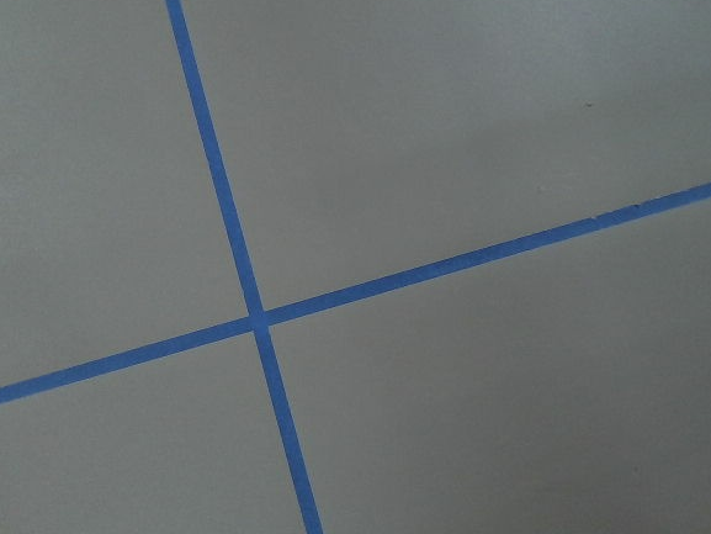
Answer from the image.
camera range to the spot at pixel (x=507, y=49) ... 40 cm
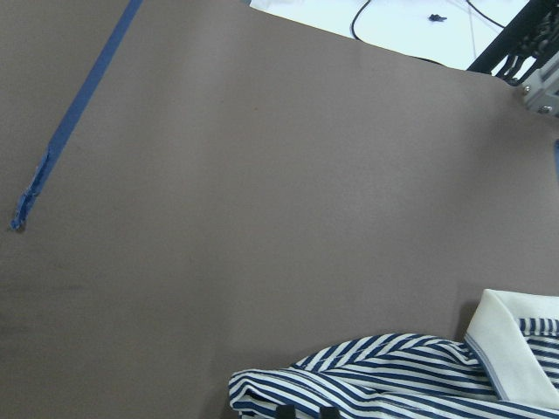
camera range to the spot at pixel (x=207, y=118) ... 31 cm
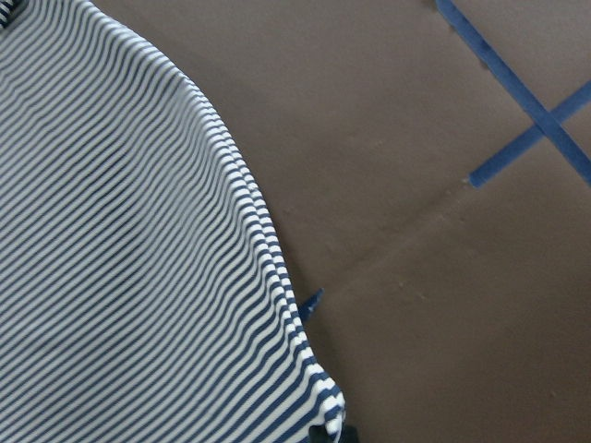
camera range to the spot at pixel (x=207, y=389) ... 23 cm
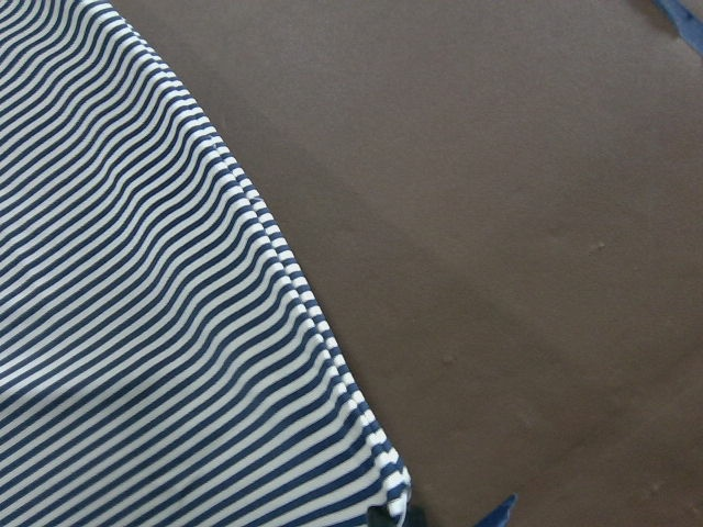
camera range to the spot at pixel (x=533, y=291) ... 20 cm
